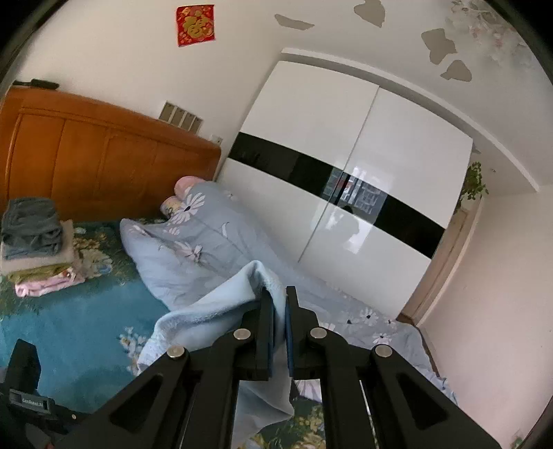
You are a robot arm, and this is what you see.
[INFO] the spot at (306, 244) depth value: 179 centimetres.
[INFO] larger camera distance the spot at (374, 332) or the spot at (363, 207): The spot at (363, 207).
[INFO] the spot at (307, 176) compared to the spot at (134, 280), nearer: The spot at (134, 280).
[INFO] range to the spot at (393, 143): 146 centimetres.
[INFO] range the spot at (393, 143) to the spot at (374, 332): 144 centimetres.
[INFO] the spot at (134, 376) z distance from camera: 37 centimetres.
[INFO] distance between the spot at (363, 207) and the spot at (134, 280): 162 centimetres.
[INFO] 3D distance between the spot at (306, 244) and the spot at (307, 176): 57 centimetres.
